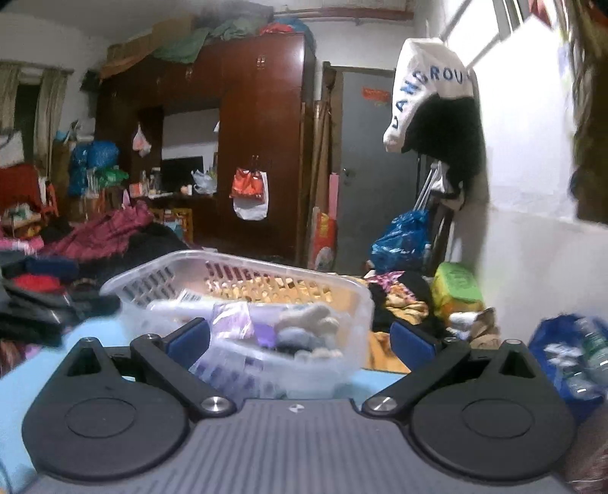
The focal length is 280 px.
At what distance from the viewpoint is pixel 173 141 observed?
2.893 meters

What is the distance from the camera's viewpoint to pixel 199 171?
266.2 cm

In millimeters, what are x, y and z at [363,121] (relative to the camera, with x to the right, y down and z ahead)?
(556, -1205, 2333)

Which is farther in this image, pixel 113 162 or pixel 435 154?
pixel 113 162

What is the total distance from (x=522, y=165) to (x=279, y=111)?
1.978m

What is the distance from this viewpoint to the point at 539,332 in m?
0.426

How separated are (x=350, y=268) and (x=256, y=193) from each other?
112.5 centimetres

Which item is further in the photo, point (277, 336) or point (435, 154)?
point (435, 154)

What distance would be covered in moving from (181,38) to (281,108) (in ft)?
4.723

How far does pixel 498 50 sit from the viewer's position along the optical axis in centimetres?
69.3

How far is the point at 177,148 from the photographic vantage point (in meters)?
2.902

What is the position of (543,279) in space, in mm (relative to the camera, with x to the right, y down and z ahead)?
(658, 69, 563)

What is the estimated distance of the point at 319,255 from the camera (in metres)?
2.574

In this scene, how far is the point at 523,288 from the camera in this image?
26.19 inches

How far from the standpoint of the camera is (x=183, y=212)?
8.372 feet

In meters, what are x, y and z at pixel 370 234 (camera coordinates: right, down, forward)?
(0.636, -0.186, 2.598)

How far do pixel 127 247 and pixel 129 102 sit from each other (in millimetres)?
2358

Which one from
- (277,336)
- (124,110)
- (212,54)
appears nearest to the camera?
(277,336)

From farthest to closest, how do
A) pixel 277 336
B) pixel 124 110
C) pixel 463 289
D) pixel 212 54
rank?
pixel 124 110 > pixel 212 54 > pixel 463 289 > pixel 277 336

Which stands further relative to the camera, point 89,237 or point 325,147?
point 325,147

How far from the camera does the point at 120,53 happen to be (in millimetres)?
2250

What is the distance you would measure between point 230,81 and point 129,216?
1.636m

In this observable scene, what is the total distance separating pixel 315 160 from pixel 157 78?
1.927 m
